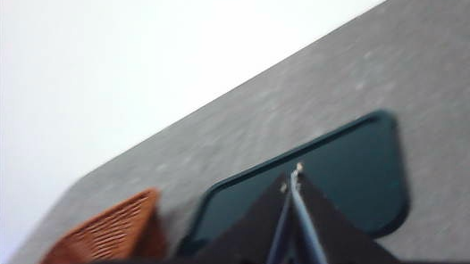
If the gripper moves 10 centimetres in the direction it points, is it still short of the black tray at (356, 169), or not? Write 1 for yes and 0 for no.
1

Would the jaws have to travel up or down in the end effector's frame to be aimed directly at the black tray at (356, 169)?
It's down in the gripper's frame.

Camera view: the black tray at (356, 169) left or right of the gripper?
Going by the photo, right.

